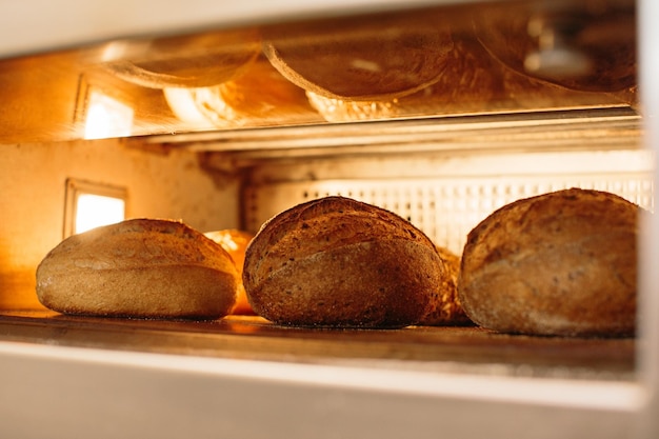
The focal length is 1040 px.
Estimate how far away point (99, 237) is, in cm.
123.4
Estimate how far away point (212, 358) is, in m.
0.843
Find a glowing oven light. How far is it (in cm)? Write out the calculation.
Pixel: (97, 212)
Edge pixels: (76, 216), (124, 205)
Apparent size = √((124 - 76)² + (216 - 205)²) = 49 px
Real size ≈ 6.9 cm
Depth = focal length · real size / apparent size = 1040 · 6.9 / 49 = 146.4 cm
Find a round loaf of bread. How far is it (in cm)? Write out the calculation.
Pixel: (342, 266)
Edge pixels: (245, 262), (443, 271)
Apparent size = √((443 - 245)² + (271 - 262)²) = 198 px
Real size ≈ 21.2 cm
Depth = focal length · real size / apparent size = 1040 · 21.2 / 198 = 111.4 cm
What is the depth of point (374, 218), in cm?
114.4
